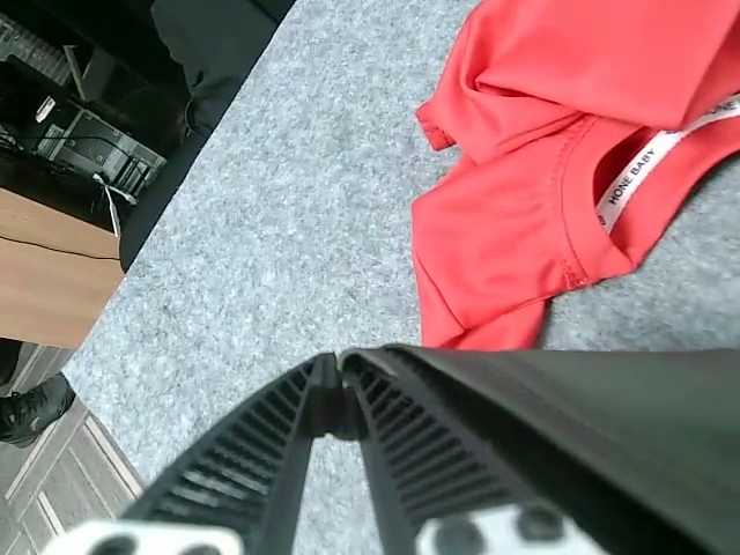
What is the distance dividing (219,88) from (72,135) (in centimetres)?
84.0

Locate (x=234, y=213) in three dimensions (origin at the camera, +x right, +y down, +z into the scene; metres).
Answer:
(-0.083, -0.041, 0.326)

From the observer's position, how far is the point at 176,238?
0.343m

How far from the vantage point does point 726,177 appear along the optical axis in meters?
0.204

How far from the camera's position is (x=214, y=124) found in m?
0.780

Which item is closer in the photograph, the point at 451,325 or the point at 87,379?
the point at 451,325

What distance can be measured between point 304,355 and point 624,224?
0.536 feet

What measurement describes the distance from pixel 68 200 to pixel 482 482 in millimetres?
1515

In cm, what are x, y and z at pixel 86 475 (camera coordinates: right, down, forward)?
(-80.7, 56.5, 150.1)

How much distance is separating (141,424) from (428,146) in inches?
9.10

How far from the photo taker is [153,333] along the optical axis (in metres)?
0.329

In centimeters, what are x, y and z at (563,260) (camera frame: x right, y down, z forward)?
(7.7, -0.7, 20.6)

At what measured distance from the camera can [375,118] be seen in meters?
0.295

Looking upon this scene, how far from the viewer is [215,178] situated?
343 millimetres

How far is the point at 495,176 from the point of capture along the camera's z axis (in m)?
0.217

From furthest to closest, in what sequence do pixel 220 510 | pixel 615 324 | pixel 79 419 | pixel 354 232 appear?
1. pixel 79 419
2. pixel 354 232
3. pixel 615 324
4. pixel 220 510

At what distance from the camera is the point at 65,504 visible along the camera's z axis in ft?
4.960

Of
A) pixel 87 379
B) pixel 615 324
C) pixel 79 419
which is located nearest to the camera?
pixel 615 324

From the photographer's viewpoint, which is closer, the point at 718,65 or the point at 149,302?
the point at 718,65

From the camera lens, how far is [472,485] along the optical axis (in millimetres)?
85

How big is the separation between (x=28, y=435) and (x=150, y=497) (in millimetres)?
1968

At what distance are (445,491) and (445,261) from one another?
14.7cm

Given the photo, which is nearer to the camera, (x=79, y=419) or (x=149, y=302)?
(x=149, y=302)
